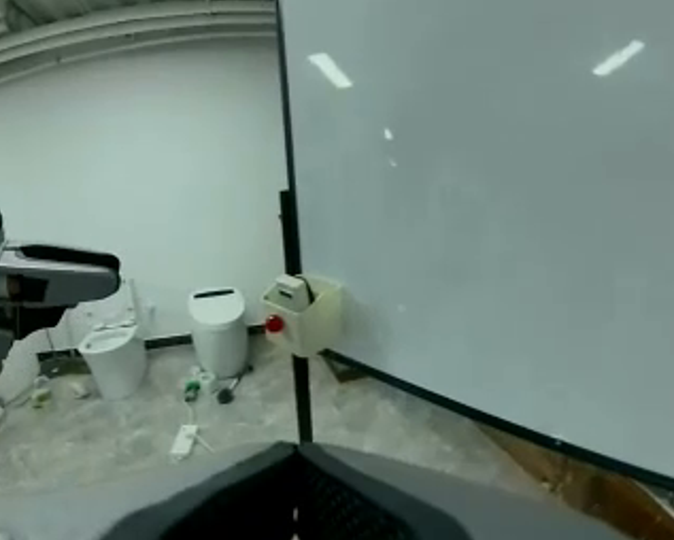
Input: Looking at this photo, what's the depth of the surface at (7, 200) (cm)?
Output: Approximately 179.7 cm.
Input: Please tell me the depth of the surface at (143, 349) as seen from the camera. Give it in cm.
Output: It's 199.8 cm away.
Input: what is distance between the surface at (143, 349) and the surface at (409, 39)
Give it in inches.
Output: Just about 92.8 in.
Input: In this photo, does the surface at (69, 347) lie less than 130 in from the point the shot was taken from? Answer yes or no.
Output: yes
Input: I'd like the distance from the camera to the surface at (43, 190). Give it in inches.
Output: Its depth is about 75.2 in.
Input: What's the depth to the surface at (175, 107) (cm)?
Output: Approximately 219.5 cm.
